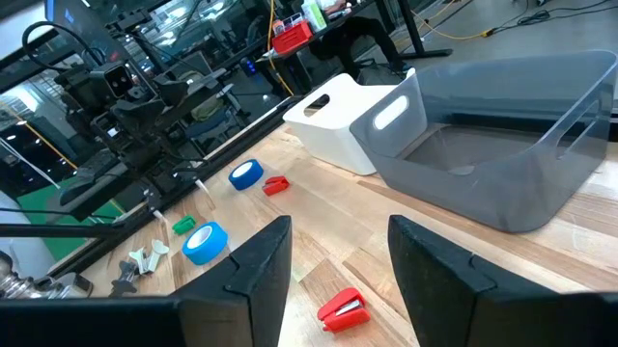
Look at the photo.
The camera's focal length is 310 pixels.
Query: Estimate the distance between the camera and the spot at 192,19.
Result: 117.6 in
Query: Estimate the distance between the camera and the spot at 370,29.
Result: 116.3 in
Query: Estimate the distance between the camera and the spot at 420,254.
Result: 3.1 in
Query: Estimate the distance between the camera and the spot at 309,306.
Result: 11.2 in
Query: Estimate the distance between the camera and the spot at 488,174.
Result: 8.4 in
